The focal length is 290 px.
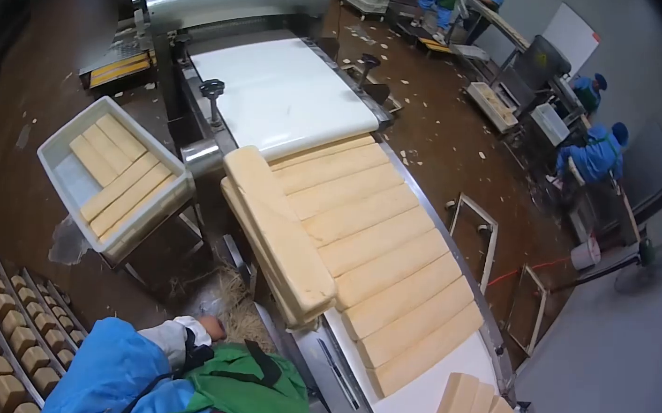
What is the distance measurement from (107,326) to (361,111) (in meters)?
0.827

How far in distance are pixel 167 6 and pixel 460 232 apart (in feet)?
6.987

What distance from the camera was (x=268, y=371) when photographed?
0.423 m

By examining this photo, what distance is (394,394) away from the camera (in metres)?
0.564

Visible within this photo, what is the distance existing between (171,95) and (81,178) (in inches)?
19.12

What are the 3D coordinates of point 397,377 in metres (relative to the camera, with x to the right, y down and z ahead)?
(0.170, 0.386, 0.570)

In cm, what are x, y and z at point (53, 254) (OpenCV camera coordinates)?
(-161.8, 24.9, 109.3)

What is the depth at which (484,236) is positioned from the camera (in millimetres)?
2048

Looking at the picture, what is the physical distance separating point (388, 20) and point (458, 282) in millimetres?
3895

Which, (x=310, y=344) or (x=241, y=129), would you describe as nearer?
(x=310, y=344)

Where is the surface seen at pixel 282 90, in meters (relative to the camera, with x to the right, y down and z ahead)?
(-0.135, -0.352, 0.814)

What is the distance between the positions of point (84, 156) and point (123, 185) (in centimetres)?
30.4

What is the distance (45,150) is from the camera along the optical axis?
70.4cm

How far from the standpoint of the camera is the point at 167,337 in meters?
0.368

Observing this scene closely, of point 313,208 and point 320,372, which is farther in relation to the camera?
point 313,208

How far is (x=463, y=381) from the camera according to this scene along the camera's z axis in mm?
601

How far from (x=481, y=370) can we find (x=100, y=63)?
10.385 feet

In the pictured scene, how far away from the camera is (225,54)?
34.29 inches

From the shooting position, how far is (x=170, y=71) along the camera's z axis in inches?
33.03

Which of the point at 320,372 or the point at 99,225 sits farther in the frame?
the point at 99,225

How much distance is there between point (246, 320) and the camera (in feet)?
4.342
